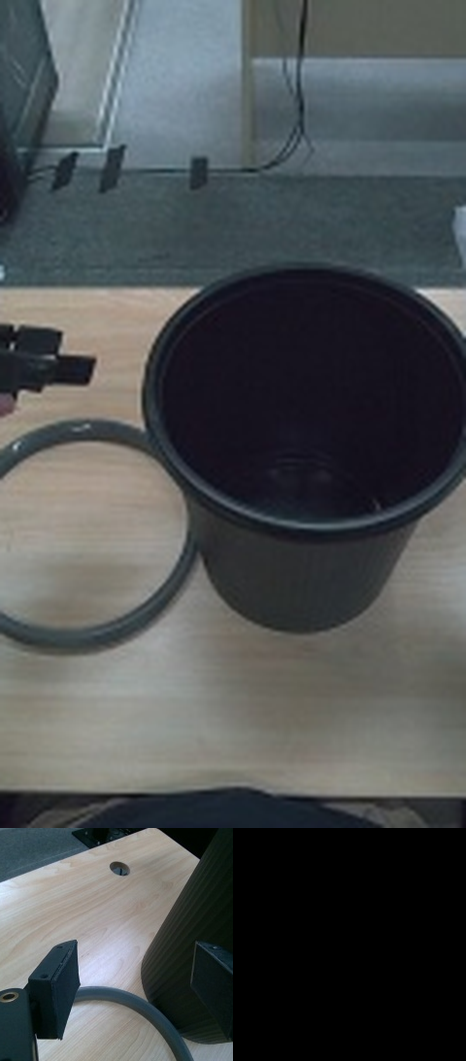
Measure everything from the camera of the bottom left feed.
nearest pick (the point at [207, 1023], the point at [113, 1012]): The point at [207, 1023].
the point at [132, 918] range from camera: 0.41 m.
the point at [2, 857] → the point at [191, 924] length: 1.45 m.
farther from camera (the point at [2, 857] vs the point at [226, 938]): The point at [2, 857].
